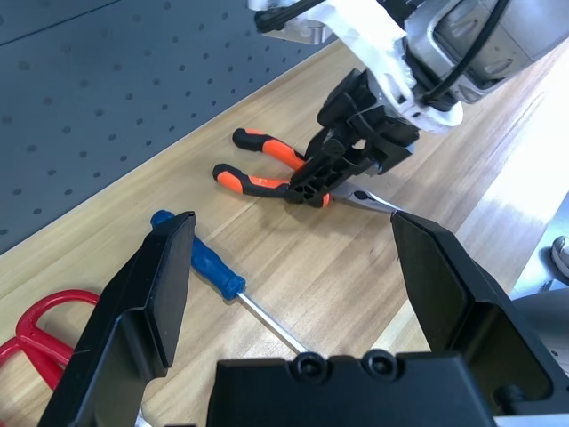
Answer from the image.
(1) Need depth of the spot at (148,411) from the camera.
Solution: About 8.7 inches
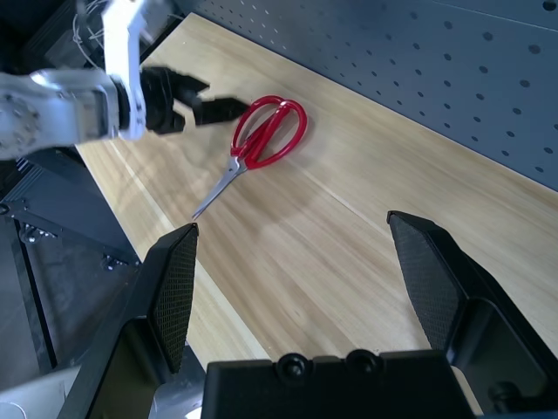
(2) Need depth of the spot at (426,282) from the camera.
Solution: About 3.9 inches
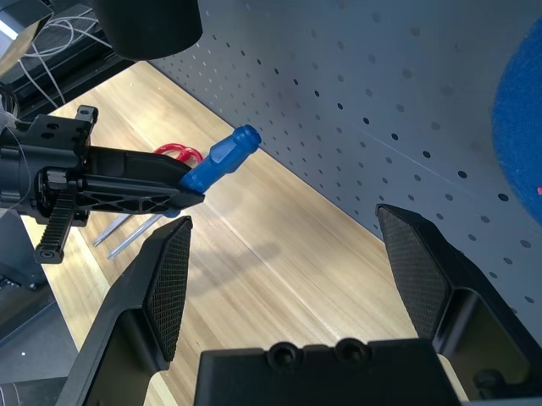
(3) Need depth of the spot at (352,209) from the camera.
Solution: About 13.5 inches
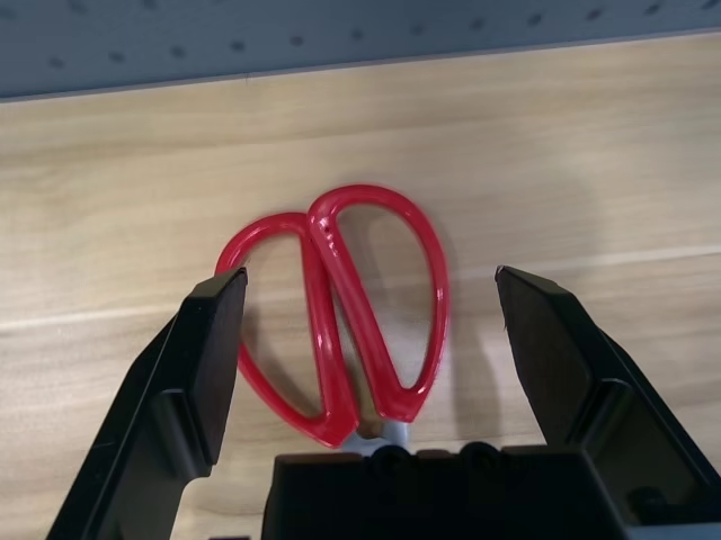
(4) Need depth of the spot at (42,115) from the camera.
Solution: About 6.8 inches
